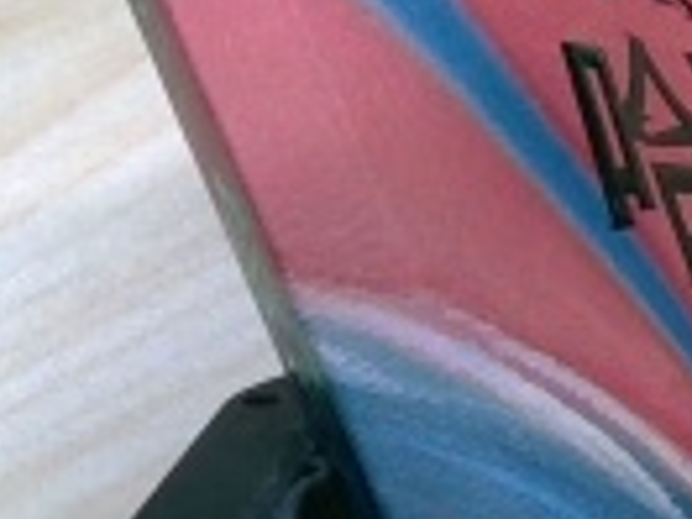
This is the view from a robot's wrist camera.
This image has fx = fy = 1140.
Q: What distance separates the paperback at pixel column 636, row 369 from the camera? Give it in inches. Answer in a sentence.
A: It's roughly 3.5 in from the lens.
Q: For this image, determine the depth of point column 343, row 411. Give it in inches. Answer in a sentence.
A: The camera is 3.3 in from point column 343, row 411.
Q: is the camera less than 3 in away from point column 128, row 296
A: No.
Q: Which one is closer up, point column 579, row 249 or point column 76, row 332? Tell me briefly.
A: Should be point column 579, row 249.
